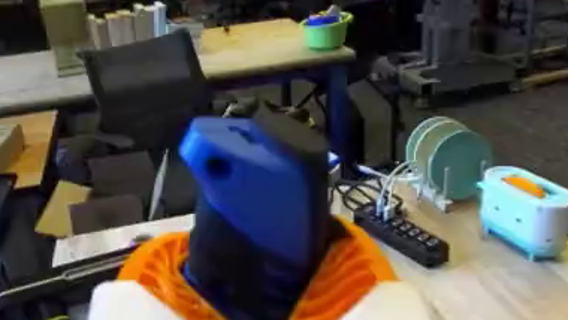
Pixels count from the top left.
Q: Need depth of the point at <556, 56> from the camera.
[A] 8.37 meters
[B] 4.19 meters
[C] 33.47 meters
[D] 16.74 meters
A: [B] 4.19 meters
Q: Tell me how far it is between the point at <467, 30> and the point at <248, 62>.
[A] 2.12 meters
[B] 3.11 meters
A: [A] 2.12 meters
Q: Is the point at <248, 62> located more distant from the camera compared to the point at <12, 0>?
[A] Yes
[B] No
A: [B] No
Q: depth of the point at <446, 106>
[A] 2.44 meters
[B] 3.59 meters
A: [B] 3.59 meters
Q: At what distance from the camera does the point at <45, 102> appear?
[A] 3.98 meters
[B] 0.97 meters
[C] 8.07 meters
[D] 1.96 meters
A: [D] 1.96 meters
